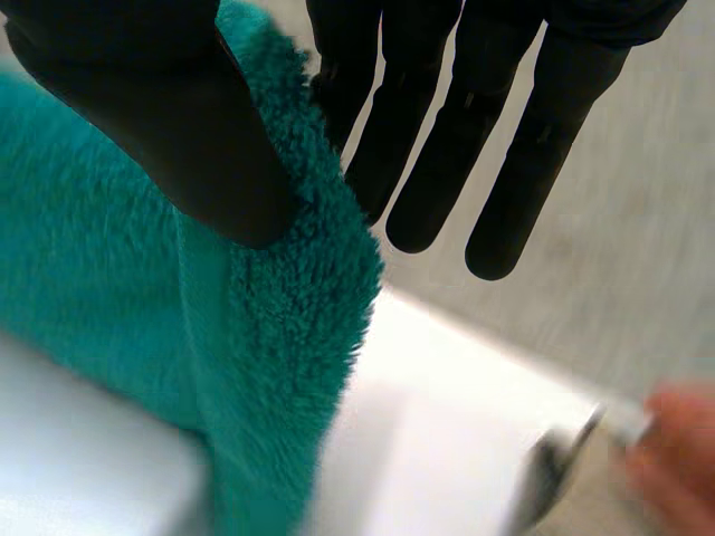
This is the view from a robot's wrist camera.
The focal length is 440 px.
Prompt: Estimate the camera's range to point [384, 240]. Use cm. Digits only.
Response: 64.2

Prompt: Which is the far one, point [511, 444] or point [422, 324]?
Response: point [422, 324]

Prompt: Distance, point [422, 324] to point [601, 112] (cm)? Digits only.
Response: 34.1

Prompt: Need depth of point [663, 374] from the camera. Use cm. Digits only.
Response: 58.1

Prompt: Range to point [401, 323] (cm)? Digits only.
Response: 57.7

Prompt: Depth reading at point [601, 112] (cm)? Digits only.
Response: 52.2

